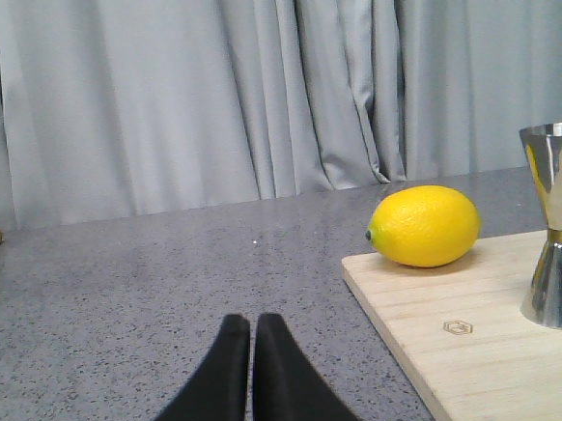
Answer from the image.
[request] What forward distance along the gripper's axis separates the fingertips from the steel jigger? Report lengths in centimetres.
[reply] 16.6
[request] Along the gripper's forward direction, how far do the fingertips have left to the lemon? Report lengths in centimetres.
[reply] 23.1
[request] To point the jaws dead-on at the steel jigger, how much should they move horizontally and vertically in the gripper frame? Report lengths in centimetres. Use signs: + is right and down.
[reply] (16.3, -1.5)
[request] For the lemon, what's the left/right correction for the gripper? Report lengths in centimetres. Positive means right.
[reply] 13.2
